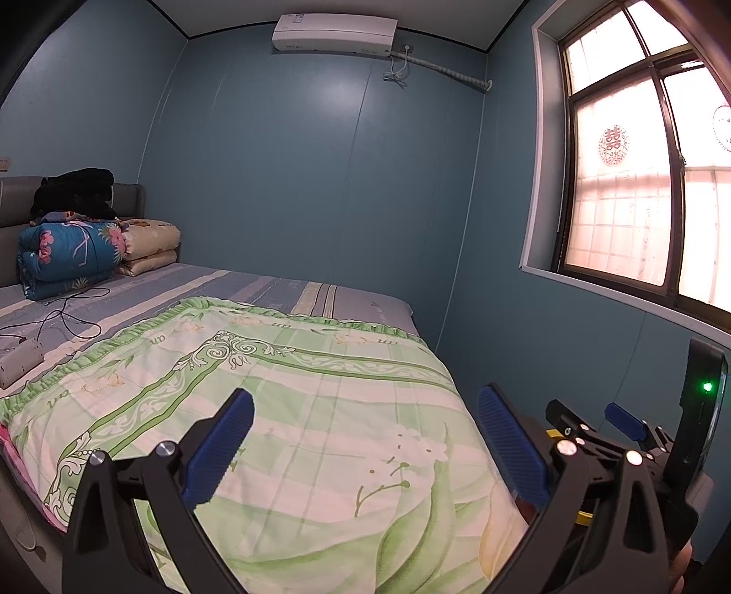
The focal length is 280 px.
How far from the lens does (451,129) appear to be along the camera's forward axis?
1603mm

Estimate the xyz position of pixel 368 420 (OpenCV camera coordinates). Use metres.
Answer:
(0.007, 0.214, 0.524)

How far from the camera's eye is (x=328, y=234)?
181.4cm

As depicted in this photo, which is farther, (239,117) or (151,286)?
(239,117)

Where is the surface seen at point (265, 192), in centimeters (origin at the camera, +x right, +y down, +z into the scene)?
(-68.9, -81.9, 173.1)

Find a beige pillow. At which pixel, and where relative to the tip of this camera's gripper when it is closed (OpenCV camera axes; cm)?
(151, 238), offset (-137.3, -50.4, 124.6)

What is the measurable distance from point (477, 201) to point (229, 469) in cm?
184.7

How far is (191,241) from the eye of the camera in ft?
5.926

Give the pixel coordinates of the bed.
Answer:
[293, 293]

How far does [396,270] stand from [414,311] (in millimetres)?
315

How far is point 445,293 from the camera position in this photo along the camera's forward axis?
1909 millimetres

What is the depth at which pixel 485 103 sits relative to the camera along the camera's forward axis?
4.930 feet

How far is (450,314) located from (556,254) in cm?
93.2

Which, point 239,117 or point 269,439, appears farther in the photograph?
point 239,117

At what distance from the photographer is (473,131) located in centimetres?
159.9

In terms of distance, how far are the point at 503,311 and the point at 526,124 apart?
0.968 m

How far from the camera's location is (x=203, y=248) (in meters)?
1.823

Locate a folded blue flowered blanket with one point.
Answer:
(69,254)

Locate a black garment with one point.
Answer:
(76, 194)

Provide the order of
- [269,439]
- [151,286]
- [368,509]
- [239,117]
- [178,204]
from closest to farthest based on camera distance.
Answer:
[368,509], [269,439], [151,286], [239,117], [178,204]

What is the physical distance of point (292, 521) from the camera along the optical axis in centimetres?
26.9

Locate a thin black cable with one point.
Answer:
(64, 315)
